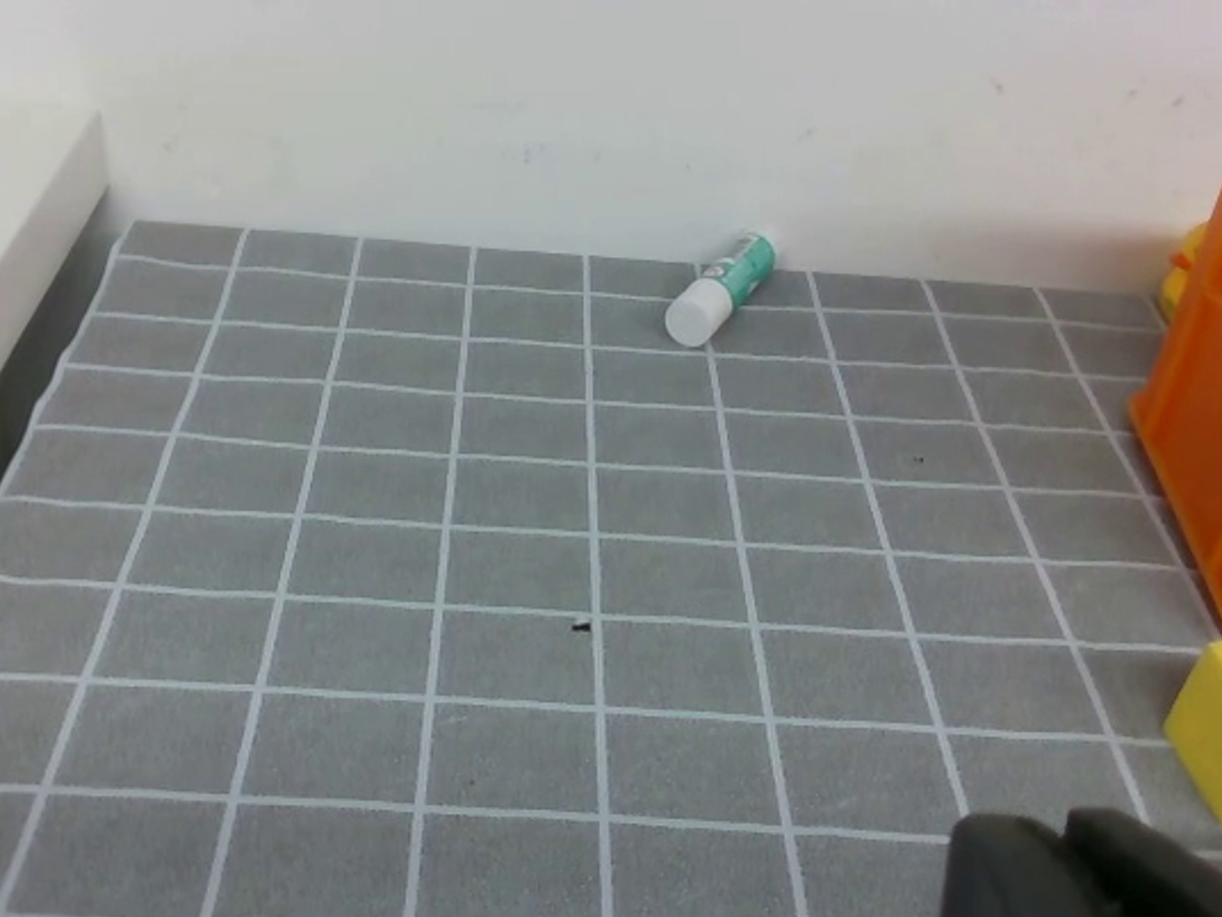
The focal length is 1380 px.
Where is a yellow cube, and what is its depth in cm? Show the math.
Pixel: (1209, 724)
Edges: (1208, 648), (1208, 801)
Span in the image = 801 - 648 = 153 px
Physical span ≈ 4.1 cm
Distance from the camera = focal length × physical span / span in the image = 1380 × 4.1 / 153 = 37.0 cm
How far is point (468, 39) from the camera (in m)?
0.51
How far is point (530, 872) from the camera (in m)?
0.33
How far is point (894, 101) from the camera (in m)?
0.53
